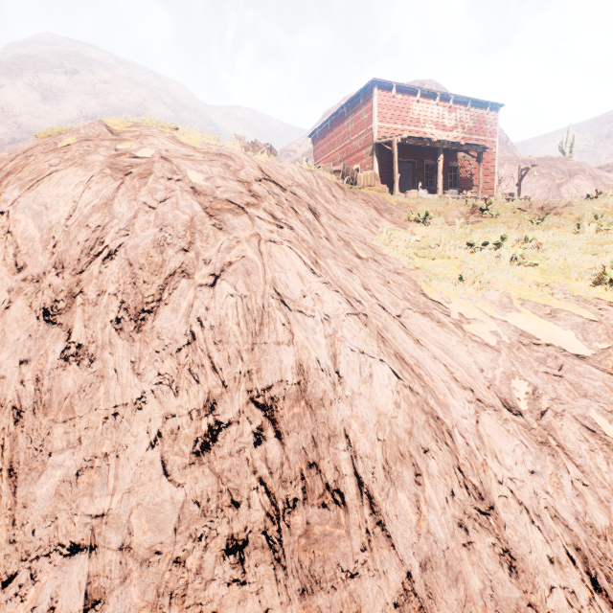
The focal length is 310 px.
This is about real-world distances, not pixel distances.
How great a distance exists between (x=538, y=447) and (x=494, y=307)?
6.86 ft

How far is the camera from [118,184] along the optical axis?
3316mm

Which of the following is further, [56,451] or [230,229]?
[230,229]

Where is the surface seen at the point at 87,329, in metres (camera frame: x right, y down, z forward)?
(-1.85, 0.20, 2.59)

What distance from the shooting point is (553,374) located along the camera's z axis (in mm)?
3402

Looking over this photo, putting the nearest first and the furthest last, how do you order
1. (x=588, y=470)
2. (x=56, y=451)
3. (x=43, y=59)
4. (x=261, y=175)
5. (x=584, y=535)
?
(x=56, y=451), (x=584, y=535), (x=588, y=470), (x=261, y=175), (x=43, y=59)

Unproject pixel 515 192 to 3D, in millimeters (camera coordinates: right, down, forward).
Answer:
(22725, -12324, 33281)

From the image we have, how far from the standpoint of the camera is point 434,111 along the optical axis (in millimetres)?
18344

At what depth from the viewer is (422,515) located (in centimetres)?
226

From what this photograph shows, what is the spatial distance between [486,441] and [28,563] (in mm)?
3550

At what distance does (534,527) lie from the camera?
242 centimetres

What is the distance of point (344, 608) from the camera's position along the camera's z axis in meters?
2.02

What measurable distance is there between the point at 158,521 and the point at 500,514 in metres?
2.57

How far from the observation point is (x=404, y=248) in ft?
21.7

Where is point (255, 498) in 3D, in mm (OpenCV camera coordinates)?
(-361, 1355, 2162)

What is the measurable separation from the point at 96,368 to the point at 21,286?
1.25 metres

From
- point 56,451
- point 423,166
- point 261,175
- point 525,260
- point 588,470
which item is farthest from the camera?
point 423,166

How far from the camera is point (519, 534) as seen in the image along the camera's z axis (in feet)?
7.80

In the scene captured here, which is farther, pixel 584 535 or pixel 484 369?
pixel 484 369

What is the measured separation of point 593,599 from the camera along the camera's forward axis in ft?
7.38

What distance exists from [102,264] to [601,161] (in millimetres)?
104200

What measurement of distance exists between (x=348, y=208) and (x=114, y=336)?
7.06 meters

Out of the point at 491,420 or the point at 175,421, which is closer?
the point at 175,421
